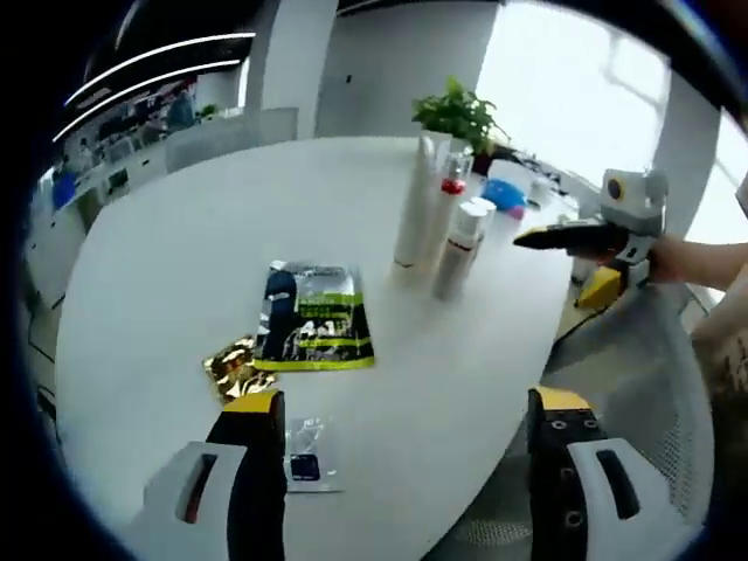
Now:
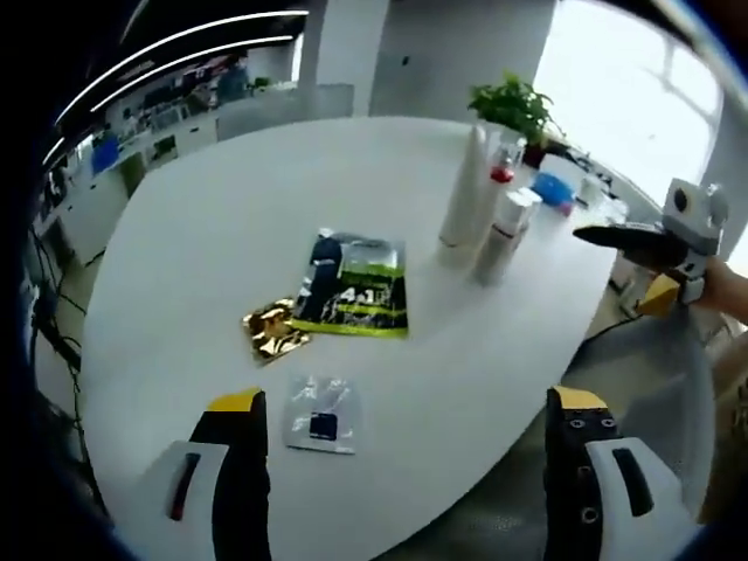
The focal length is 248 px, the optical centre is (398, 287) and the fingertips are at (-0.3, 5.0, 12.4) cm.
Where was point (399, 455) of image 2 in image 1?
[388, 485]
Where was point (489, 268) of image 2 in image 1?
[447, 284]
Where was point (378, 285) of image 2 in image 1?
[337, 315]
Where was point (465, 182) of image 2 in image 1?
[416, 198]
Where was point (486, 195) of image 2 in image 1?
[439, 209]
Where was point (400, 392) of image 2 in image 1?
[377, 423]
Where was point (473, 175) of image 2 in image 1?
[424, 190]
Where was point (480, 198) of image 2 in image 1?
[433, 212]
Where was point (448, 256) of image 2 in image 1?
[404, 277]
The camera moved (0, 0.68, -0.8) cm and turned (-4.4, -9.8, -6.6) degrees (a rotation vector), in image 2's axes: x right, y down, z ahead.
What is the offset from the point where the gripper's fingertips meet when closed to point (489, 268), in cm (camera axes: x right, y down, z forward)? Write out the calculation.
Match in image 1: (447, 284)
Lens distortion: small
Corrected for the turn = (447, 284) rotated by (4.4, 9.8, 6.6) degrees = (494, 273)
Disparity in x = 494 - 489 = 5 px, too small to triangulate
Depth ≈ 28.6 cm
Right of the camera ≈ 11.0 cm
Down from the camera ≈ -2.3 cm
Offset = (right, down, depth) - fingertips = (11.0, -2.3, 28.6) - (-0.3, 5.0, 12.4) = (11.3, -7.3, 16.2) cm
Between the fingers? no
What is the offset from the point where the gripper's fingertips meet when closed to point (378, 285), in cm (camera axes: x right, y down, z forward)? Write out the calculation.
Match in image 1: (337, 315)
Lens distortion: small
Corrected for the turn = (337, 315) rotated by (4.4, 9.8, 6.6) degrees = (379, 291)
Disparity in y = 291 - 285 = 6 px, too small to triangulate
Depth ≈ 27.9 cm
Right of the camera = (x - centre x) · depth / focal length = (378 - 398) · 27.9 / 248 = -2.2 cm
Down from the camera = (y - centre y) · depth / focal length = (285 - 287) · 27.9 / 248 = -0.2 cm
Offset = (right, down, depth) - fingertips = (-2.2, -0.2, 27.9) - (-0.3, 5.0, 12.4) = (-1.9, -5.2, 15.5) cm
Between the fingers? no
